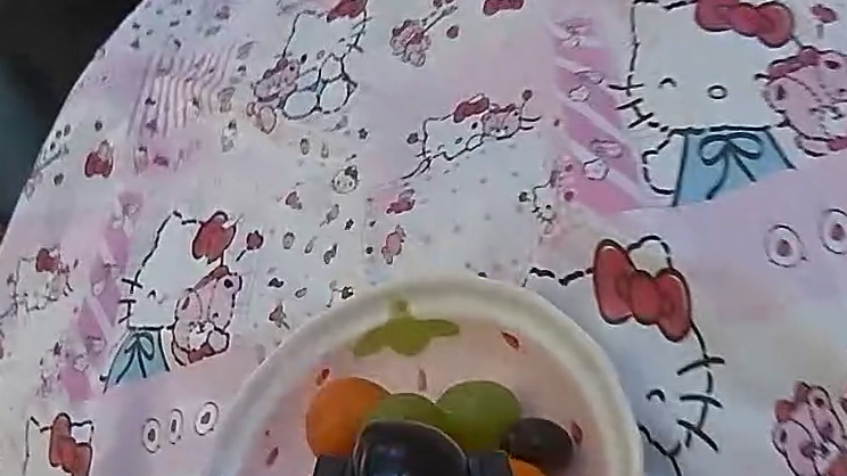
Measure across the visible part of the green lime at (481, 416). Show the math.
Physical size ≈ 2.8 cm
Opposite edges: (445, 416), (520, 416)
Size in pixels = 520 − 445 = 75 px
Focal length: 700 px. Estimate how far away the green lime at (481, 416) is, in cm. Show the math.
Depth = focal length × physical size ÷ size in pixels = 700 × 2.8 ÷ 75 = 26.1 cm
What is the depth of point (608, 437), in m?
0.232
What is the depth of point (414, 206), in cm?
34.5
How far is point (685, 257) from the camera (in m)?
0.245
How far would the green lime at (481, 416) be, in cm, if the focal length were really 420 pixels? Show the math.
Depth = focal length × physical size ÷ size in pixels = 420 × 2.8 ÷ 75 = 15.7 cm
